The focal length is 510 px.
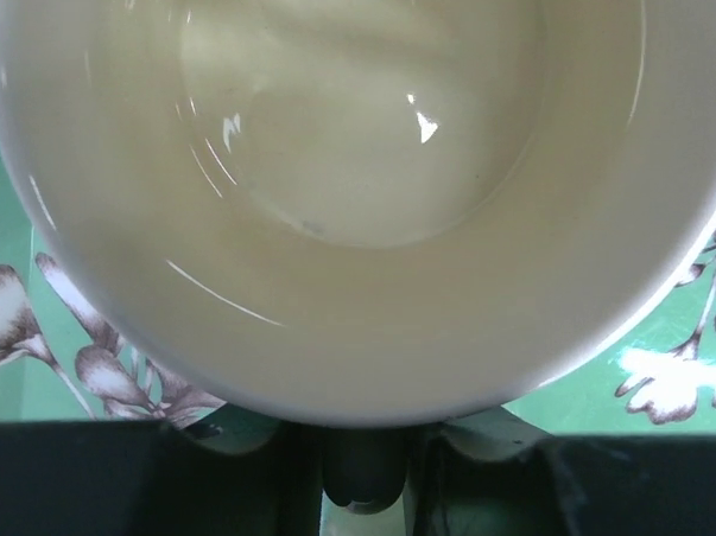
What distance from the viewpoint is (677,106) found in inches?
3.48

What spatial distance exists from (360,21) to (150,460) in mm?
114

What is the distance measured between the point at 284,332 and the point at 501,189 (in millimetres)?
63

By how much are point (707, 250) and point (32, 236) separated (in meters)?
0.209

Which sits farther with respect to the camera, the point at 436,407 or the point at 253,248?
the point at 253,248

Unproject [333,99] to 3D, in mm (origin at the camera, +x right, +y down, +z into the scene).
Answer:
(-6, -42, 127)

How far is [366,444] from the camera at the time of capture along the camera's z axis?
10.5 centimetres

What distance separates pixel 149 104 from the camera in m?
0.108

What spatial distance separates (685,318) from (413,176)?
0.110 meters

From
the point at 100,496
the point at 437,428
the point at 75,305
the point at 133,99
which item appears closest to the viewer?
the point at 100,496

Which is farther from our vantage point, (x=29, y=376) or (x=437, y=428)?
(x=29, y=376)

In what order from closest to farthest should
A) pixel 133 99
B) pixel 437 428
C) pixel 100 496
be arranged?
pixel 100 496
pixel 437 428
pixel 133 99

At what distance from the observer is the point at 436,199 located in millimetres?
128

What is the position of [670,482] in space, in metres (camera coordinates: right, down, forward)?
(0.019, 0.013, 0.031)

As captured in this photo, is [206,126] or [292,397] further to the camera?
[206,126]

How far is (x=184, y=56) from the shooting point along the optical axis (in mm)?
118

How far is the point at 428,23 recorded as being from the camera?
0.122 m

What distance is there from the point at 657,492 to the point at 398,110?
0.110 meters

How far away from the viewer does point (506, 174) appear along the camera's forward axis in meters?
0.124

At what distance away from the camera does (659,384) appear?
179 millimetres

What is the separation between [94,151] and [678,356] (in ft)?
0.609

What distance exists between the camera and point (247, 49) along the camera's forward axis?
123mm

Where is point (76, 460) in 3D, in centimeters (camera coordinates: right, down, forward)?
(-1.8, 1.2, 3.2)
